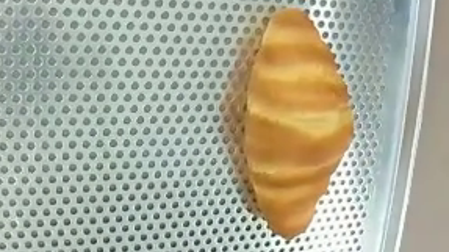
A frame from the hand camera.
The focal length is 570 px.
Shooting from very close at one fixed distance, which of the golden croissant or the perforated tray at (22, 54) would need fewer photos stitched together to cover all of it?
the golden croissant
With only a small cloth at hand, which would be harder to cover completely, the perforated tray at (22, 54) or the golden croissant?
the perforated tray
